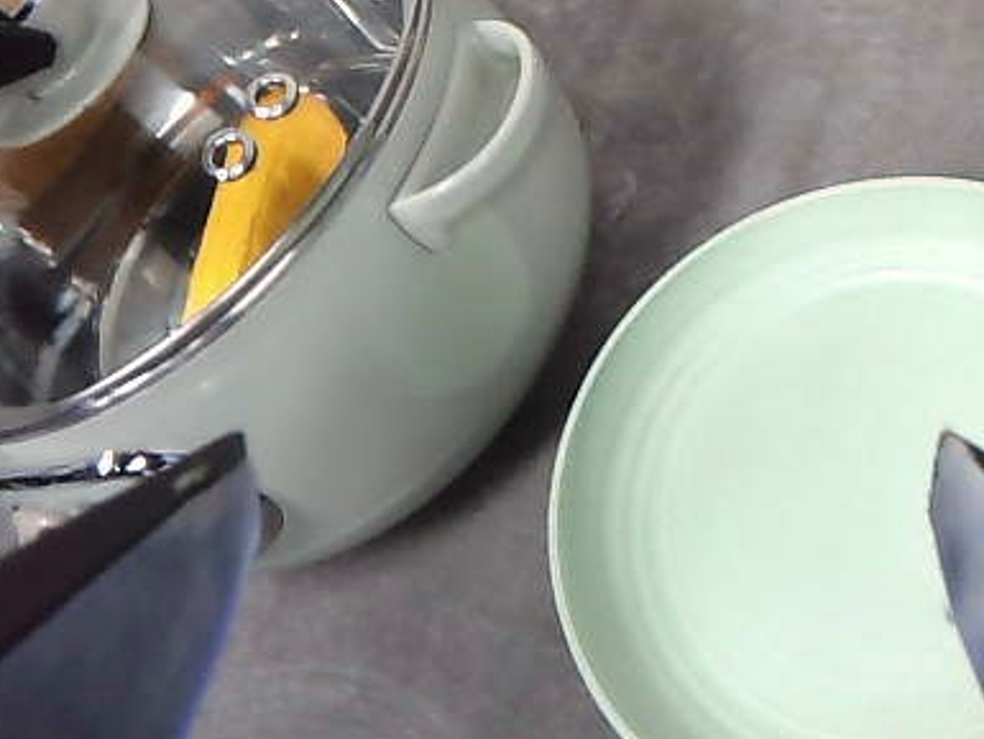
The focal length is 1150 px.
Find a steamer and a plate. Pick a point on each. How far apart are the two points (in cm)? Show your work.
Steamer: at (451, 295), depth ≈ 36.0 cm
Plate: at (908, 502), depth ≈ 34.1 cm
Gap across the image ≈ 15.0 cm
Depth gap = 36.0 - 34.1 = 1.9 cm
Total distance = √(gap across the image² + depth gap²) = √(15.0² + 1.9²) = 15.1 cm
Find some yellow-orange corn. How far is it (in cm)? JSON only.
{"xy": [264, 205], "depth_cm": 42.1}
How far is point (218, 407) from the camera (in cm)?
32.7
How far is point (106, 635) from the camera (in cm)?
9.4
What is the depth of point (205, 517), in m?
0.111
